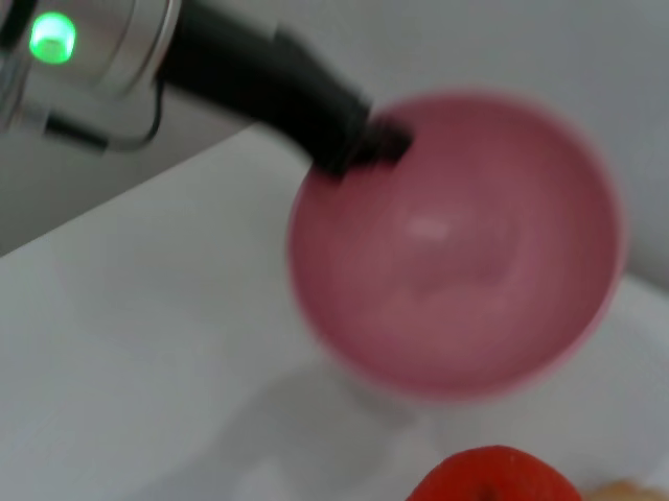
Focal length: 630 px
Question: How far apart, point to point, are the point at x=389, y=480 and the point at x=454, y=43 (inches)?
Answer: 13.9in

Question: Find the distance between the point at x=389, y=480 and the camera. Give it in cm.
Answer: 37.8cm

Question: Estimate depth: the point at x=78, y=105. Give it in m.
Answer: 0.811m

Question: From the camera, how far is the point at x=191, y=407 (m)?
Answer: 0.443m

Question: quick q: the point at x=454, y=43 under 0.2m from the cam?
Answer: no

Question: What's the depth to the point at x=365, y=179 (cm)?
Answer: 36.0cm

